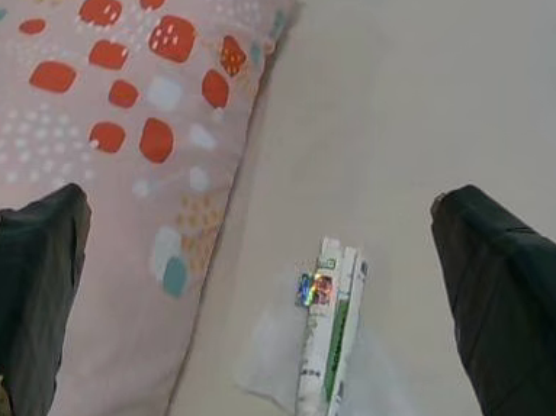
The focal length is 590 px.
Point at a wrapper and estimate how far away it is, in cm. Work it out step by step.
Position in the image: (330, 339)
Edge pixels: (305, 339), (354, 347)
Span in pixels = sqrt((354 - 305)^2 + (347 - 339)^2) = 50 px
Physical span: about 3.1 cm
Depth = focal length * physical span / span in pixels = 590 * 3.1 / 50 = 36.6 cm
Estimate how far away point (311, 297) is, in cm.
41.7
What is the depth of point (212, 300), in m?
0.427
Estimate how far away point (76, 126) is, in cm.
37.4
